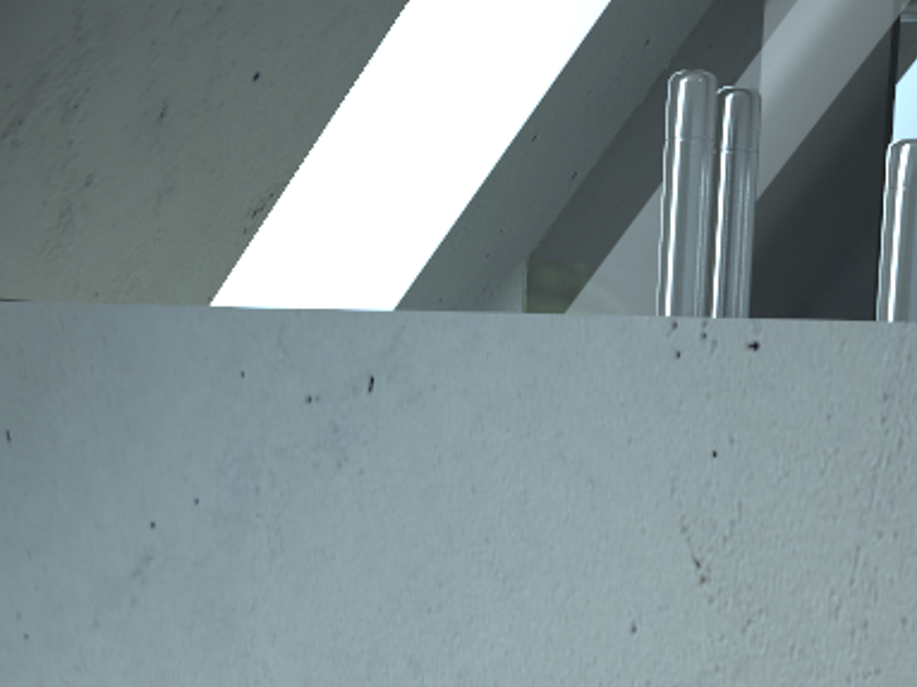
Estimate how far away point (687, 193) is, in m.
1.978
